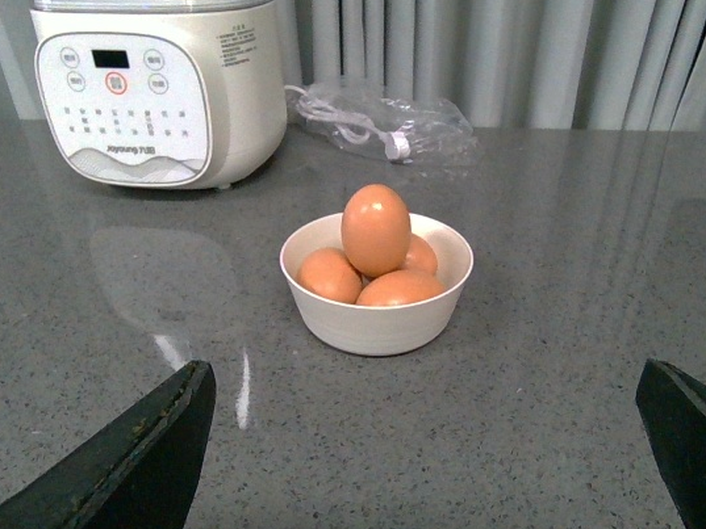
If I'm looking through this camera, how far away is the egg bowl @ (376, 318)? From where the picture was taken, the egg bowl @ (376, 318) is about 10.9 inches away.
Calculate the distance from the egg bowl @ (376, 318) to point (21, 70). The egg bowl @ (376, 318) and point (21, 70) are 28.1 inches apart.
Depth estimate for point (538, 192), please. Point (538, 192) has a depth from the camera of 20.2 inches.
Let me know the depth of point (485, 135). Seen from the camera, point (485, 135) lies at a depth of 26.5 inches.
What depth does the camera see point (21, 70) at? The camera sees point (21, 70) at a depth of 28.6 inches.
